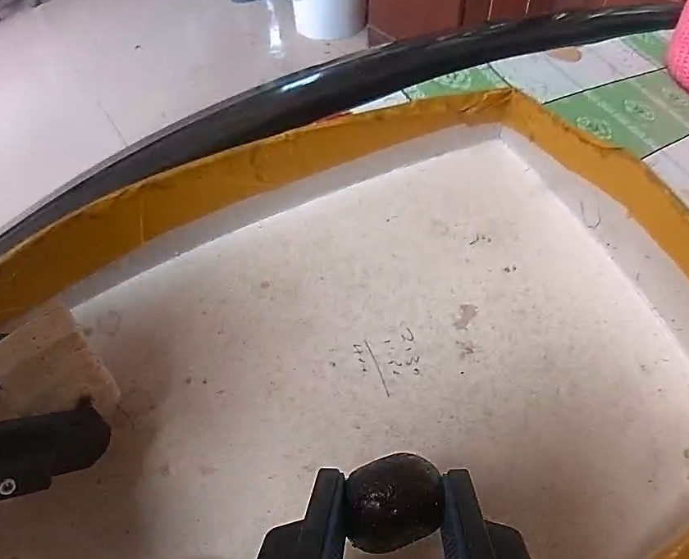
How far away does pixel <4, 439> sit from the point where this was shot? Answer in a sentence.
The distance between the camera and pixel <4, 439> comes out to 9.6 cm.

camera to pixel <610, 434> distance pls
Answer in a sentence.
The depth of pixel <610, 434> is 14.4 cm.

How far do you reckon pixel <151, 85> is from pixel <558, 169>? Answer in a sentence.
The distance from pixel <151, 85> to pixel <558, 169> is 176.1 cm.

